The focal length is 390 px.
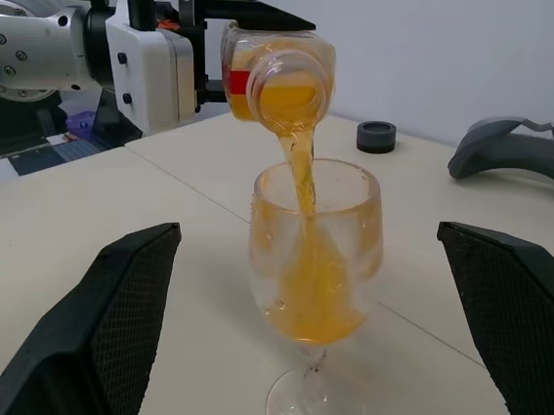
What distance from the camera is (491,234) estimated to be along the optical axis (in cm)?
8.5

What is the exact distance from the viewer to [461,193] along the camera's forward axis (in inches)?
19.89

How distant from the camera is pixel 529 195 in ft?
1.61

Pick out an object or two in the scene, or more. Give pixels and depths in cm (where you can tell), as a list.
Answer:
- small black cap (377,137): 62.6 cm
- glass bowl (317,257)

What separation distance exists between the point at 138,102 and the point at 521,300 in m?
0.19

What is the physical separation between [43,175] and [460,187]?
656 millimetres

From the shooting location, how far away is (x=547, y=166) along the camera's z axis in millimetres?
482

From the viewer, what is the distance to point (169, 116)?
20.5cm

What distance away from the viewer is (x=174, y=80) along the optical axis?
0.20 metres

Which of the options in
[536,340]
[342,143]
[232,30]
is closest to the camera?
[536,340]

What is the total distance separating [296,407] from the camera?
0.879 ft

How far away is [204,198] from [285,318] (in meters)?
0.36

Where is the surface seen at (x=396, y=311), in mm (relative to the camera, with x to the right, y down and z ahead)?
(104, 90, 338)

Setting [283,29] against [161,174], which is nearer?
[283,29]

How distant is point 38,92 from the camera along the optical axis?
9.65 inches

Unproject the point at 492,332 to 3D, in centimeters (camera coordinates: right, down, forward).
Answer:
(4.5, 2.6, 8.0)

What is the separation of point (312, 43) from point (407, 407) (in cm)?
24.1

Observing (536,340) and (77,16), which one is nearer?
(536,340)
